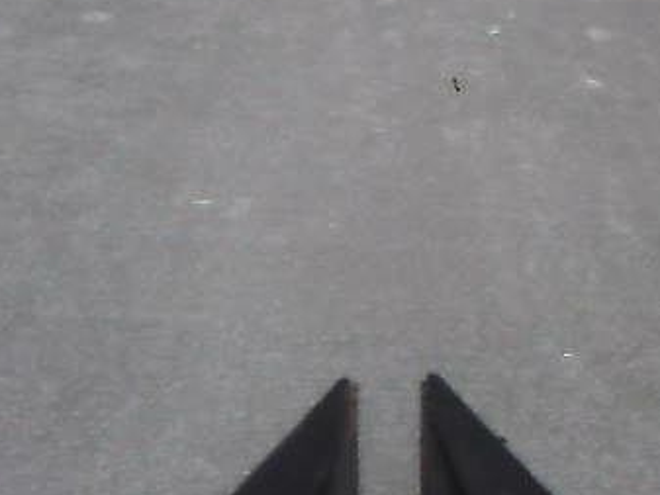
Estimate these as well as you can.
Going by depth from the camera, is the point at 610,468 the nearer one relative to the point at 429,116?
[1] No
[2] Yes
[2] Yes
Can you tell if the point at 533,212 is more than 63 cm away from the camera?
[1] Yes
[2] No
[2] No
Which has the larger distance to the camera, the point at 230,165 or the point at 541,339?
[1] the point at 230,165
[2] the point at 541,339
[1] the point at 230,165
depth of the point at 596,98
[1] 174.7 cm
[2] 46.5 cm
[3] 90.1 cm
[2] 46.5 cm
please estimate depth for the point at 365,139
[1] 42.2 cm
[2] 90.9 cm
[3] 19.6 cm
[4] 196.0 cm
[1] 42.2 cm
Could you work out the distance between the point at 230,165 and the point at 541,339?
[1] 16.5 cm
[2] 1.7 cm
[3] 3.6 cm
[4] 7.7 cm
[1] 16.5 cm
